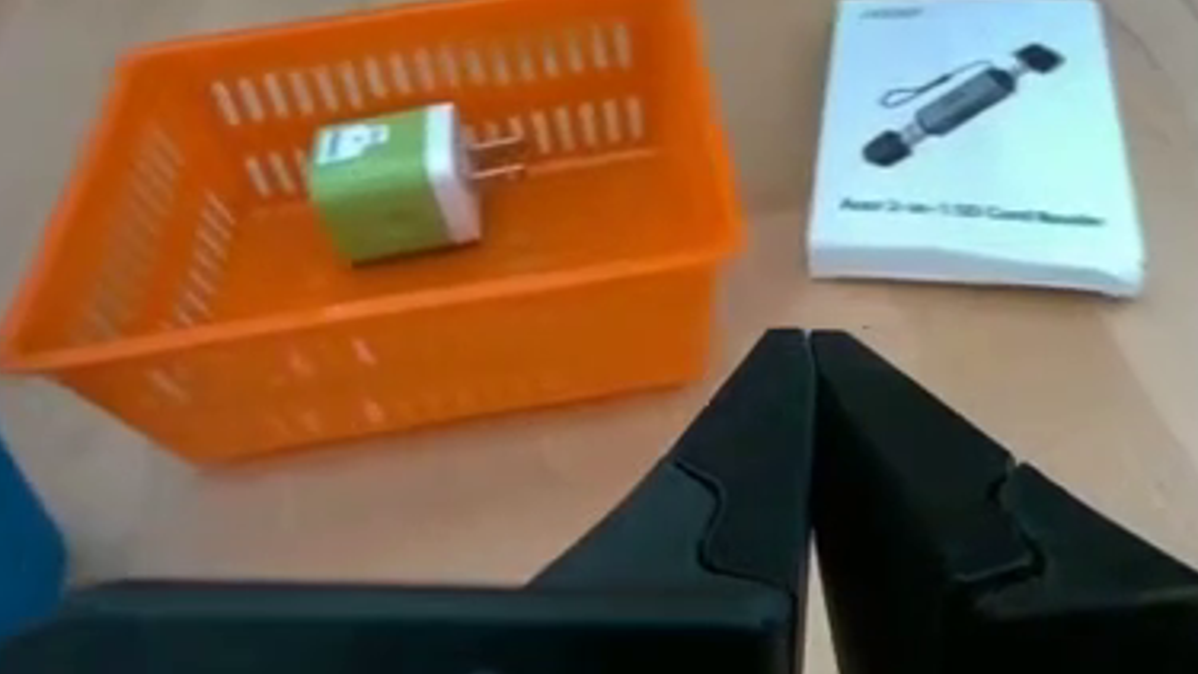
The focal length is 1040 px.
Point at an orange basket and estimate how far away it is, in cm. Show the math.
Location: (250, 346)
Edge pixels: (27, 278), (730, 167)
Size in the image = sqrt((730 - 27)**2 + (278 - 167)**2) = 712 px
Physical size ~ 15.1 cm
Depth = focal length * physical size / size in the image = 1040 * 15.1 / 712 = 22.1 cm
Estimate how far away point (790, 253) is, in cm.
28.5
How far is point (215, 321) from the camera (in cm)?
27.6
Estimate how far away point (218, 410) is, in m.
0.23
